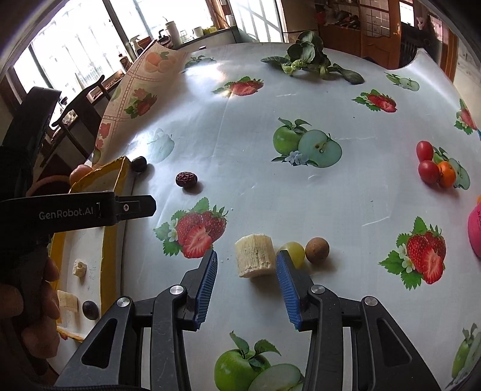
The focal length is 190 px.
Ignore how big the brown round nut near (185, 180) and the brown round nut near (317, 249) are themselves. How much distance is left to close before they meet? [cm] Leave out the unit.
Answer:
15.2
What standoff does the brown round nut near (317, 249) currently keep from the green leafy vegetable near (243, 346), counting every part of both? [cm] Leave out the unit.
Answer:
8.8
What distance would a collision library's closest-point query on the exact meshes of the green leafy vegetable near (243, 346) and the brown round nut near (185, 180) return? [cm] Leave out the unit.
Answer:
17.3
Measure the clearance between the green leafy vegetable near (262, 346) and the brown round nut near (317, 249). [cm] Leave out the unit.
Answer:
7.7
